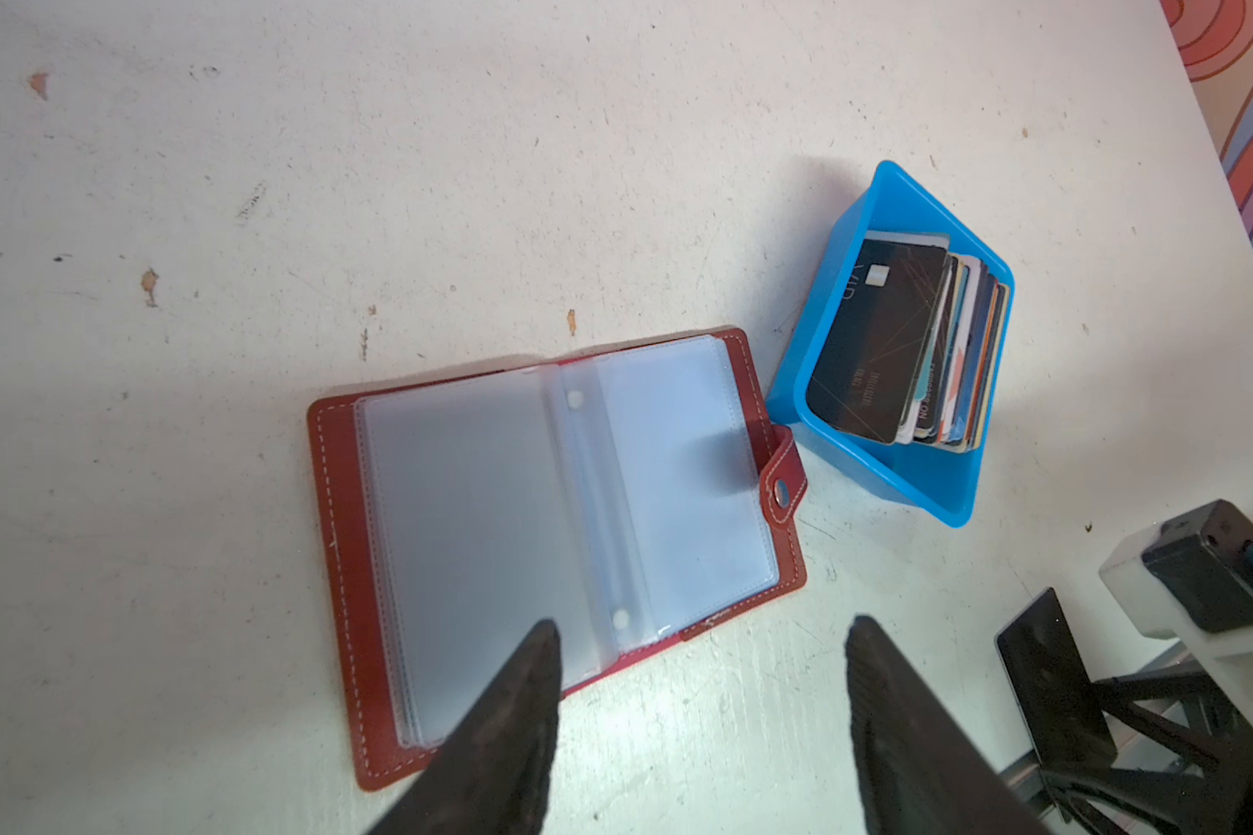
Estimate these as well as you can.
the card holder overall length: 0.14 m
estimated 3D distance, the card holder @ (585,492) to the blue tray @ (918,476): 0.14 m
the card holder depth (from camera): 0.19 m
